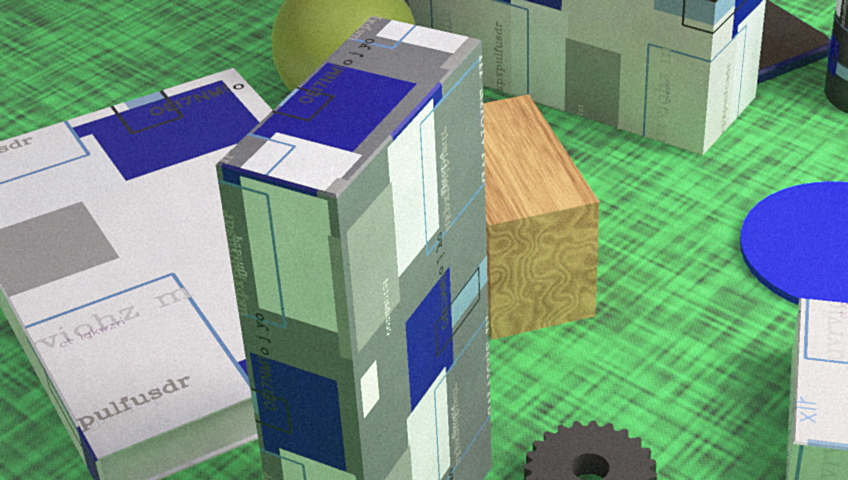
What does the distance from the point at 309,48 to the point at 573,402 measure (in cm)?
23.3

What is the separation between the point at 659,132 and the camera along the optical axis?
2.414 feet

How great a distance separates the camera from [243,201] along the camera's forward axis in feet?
1.366

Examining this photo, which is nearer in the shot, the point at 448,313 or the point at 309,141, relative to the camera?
the point at 309,141

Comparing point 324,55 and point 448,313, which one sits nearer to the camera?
point 448,313

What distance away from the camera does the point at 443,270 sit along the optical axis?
1.570ft

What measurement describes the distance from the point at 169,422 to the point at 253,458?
3.7cm

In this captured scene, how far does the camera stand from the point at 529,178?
61.8 cm

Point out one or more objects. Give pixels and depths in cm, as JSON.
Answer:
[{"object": "block", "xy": [535, 224], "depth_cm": 60.1}]

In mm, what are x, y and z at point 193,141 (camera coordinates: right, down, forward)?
(-109, -47, 717)

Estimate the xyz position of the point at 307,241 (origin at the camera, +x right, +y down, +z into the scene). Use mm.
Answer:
(-32, 0, 413)

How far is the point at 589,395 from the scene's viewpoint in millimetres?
602

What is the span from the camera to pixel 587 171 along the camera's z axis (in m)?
0.723

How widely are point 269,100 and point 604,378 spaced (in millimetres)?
265

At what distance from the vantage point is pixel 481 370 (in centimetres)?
53.5

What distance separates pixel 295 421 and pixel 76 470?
0.155 metres

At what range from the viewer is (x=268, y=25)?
33.33 inches

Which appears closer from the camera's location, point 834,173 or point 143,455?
point 143,455
